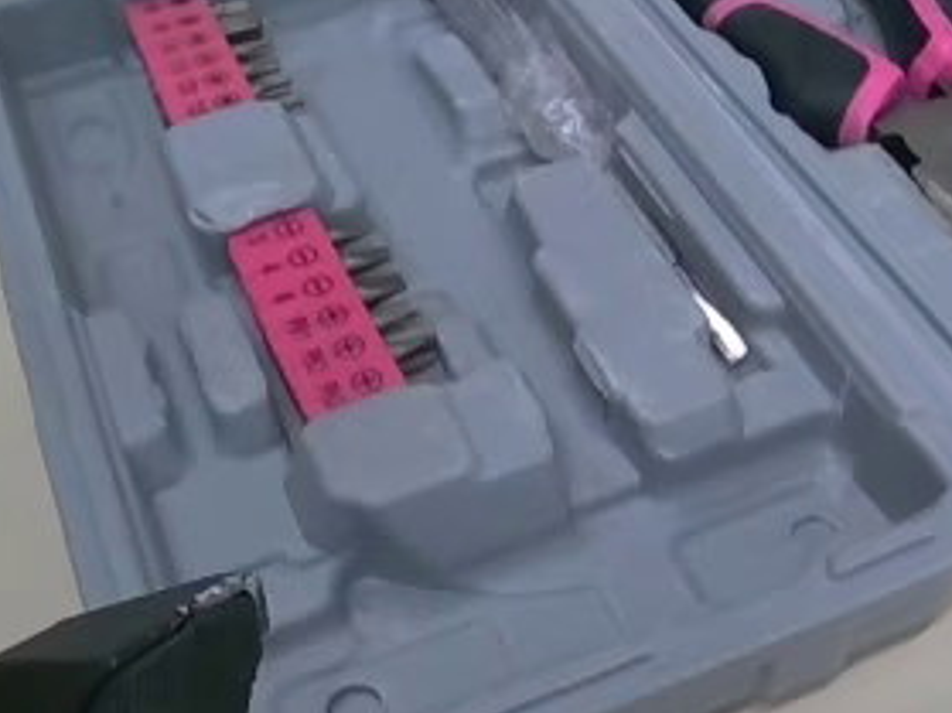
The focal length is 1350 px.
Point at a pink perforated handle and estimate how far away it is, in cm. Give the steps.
Location: (319, 329)
Edges: (263, 336), (357, 289)
Size in pixels = sqrt((357 - 263)**2 + (336 - 289)**2) = 105 px
Real size ~ 1.6 cm
Depth = focal length * real size / size in pixels = 1350 * 1.6 / 105 = 20.6 cm
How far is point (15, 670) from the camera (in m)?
0.075
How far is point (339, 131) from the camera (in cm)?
25.1
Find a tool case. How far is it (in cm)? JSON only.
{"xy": [561, 550], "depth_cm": 18.7}
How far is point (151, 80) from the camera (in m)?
0.253
